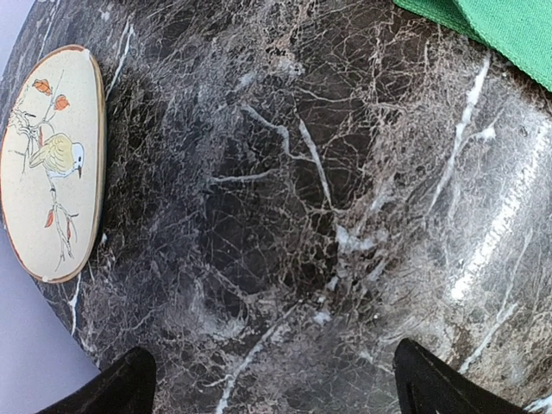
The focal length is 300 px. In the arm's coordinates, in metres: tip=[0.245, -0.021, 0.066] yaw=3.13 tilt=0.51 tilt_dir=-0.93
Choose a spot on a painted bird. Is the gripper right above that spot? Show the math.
Painted bird: at (47, 163)
Going straight down, the gripper lands at: (310, 310)
Error right in the image ≈ -0.221 m
Error up in the image ≈ 0.093 m
Image right, in the arm's axes = (cos(yaw), sin(yaw)) = (cos(3.13), sin(3.13)) = (-1.000, 0.012)
Image up, in the arm's axes = (-sin(yaw), cos(yaw)) = (-0.012, -1.000)
Move = error right * image right + error up * image up = -0.221 * (-1.000, 0.012) + 0.093 * (-0.012, -1.000) = (0.220, -0.096) m
Goal = tip + move = (0.245, -0.021) + (0.220, -0.096) = (0.465, -0.117) m
Length of the move = sqrt(0.220^2 + (-0.096)^2) = 0.240 m
Lined up (within 0.02 m)? 0.240 >= 0.02, so no
